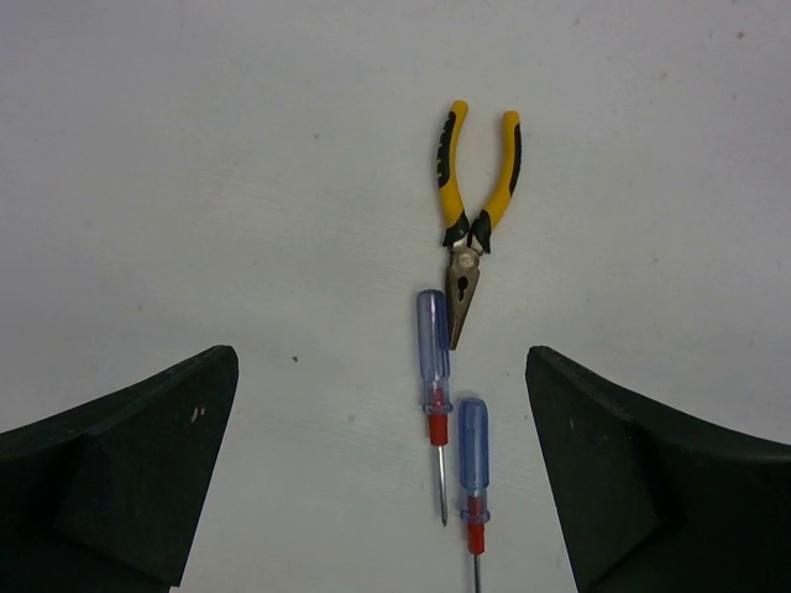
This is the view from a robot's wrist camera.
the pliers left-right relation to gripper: right
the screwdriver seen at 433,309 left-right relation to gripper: right
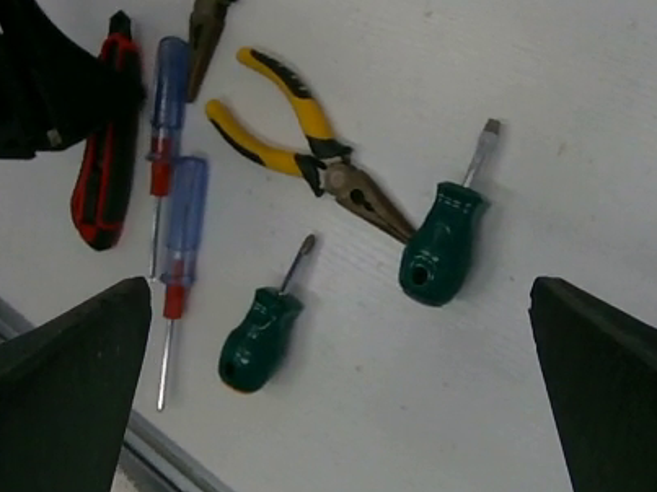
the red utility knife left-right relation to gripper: left
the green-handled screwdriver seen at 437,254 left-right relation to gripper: right
